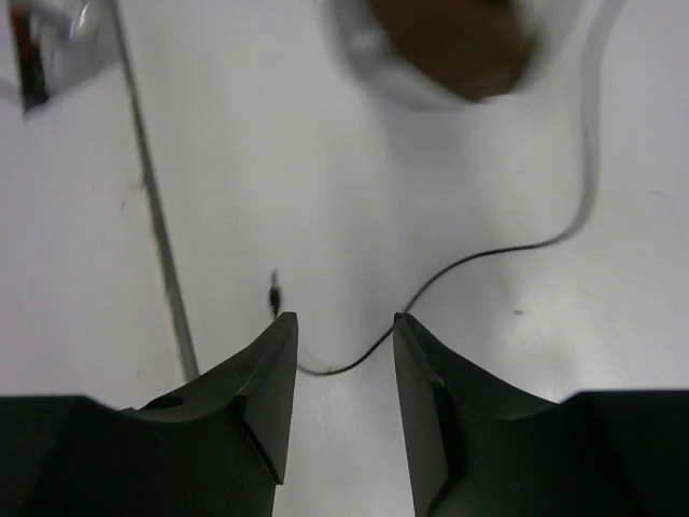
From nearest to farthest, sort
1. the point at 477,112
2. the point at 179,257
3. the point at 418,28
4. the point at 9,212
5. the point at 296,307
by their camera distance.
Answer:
the point at 418,28
the point at 477,112
the point at 296,307
the point at 179,257
the point at 9,212

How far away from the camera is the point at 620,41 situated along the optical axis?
275 mm

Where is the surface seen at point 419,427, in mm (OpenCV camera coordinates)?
(16, 38, 99)

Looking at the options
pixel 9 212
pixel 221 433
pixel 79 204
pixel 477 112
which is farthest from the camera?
pixel 9 212

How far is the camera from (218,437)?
0.195 ft

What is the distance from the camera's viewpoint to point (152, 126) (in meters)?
0.387

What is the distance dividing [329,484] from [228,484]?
27.2cm

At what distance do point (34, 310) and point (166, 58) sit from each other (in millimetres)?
272

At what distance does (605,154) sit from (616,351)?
0.412 ft

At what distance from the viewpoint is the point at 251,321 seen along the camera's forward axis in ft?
1.106

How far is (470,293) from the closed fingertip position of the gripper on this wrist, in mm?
163

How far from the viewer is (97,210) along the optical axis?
39.2 centimetres

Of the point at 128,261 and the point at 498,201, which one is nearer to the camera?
the point at 498,201

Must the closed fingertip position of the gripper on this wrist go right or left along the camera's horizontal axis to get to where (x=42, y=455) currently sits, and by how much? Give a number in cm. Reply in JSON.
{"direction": "left", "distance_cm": 2.0}

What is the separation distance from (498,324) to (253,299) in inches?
7.31

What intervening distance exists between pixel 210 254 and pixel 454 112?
0.733 ft

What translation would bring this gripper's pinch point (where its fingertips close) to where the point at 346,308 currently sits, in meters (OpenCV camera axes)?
(-0.002, 0.012, 0.166)

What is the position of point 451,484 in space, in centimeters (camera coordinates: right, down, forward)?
(1.6, 3.6, 6.9)

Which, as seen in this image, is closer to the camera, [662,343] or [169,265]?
[662,343]

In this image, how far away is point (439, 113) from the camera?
1.010ft

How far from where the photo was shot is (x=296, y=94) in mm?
345

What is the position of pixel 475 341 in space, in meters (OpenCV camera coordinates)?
(0.083, 0.053, 0.285)

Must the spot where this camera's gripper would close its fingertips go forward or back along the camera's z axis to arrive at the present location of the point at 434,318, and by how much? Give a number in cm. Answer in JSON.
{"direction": "forward", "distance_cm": 14.6}

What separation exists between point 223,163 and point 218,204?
35mm

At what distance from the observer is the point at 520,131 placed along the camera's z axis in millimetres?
289

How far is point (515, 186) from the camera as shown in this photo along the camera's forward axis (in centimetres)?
28.7

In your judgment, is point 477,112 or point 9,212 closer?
point 477,112
